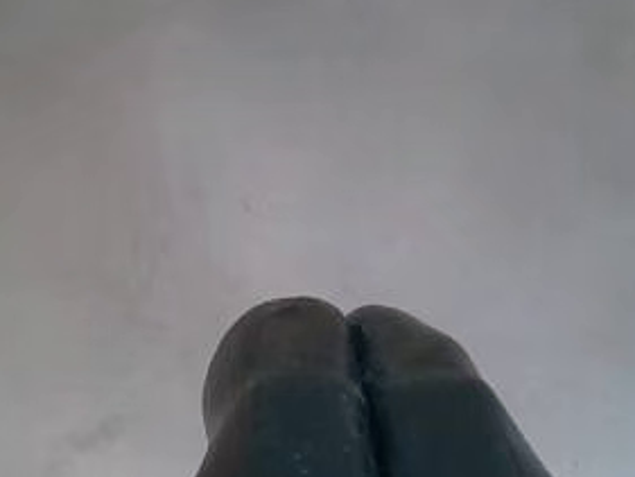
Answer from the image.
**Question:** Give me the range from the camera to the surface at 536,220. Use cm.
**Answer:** 63.1 cm

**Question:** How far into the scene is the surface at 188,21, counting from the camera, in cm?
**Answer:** 63.9 cm

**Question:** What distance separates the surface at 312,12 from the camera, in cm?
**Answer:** 63.5 cm

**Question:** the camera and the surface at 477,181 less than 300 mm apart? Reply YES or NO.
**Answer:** NO

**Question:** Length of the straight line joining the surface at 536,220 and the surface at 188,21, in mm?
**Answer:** 275 mm

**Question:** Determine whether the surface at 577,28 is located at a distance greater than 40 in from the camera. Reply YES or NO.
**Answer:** NO

